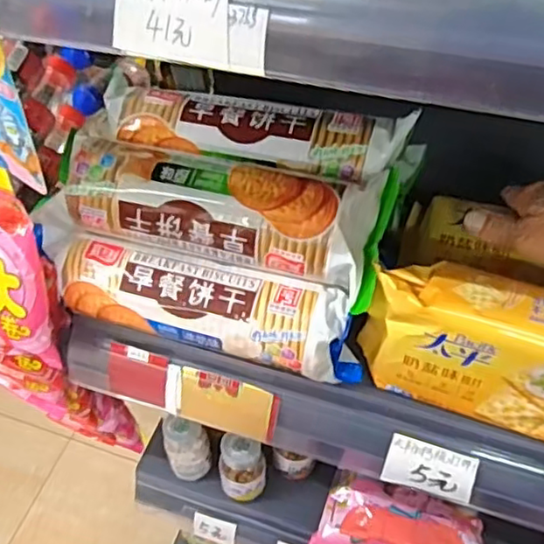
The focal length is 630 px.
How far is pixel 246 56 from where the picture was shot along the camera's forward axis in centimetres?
22.0

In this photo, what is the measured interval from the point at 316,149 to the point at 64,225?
167 millimetres

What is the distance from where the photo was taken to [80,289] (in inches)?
15.87

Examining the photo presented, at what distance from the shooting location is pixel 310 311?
0.37m

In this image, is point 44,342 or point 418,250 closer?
point 44,342

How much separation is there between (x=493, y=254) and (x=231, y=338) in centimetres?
17.7

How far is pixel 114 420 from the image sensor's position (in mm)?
551

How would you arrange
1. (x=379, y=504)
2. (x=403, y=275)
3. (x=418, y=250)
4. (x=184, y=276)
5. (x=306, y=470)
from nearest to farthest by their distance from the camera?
(x=403, y=275) < (x=184, y=276) < (x=418, y=250) < (x=379, y=504) < (x=306, y=470)

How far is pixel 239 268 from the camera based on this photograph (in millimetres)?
391

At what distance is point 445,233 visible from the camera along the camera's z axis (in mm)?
431

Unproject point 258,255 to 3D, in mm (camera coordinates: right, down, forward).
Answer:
(-8, -9, 375)

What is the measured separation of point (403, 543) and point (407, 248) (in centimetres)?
26.4

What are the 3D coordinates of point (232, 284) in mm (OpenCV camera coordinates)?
(-25, 8, 385)

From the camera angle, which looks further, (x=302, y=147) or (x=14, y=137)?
(x=302, y=147)

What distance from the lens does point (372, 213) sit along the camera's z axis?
1.244ft

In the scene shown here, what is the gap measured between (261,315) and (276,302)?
1.2 centimetres

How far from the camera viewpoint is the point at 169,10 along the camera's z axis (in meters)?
0.22

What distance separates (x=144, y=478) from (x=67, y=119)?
1.187ft

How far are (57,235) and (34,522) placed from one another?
0.95 meters

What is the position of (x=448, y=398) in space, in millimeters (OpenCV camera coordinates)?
(104, 75, 377)

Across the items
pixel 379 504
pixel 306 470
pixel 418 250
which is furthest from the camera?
pixel 306 470

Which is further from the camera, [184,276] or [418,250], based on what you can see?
[418,250]

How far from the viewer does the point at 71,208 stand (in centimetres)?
38.8
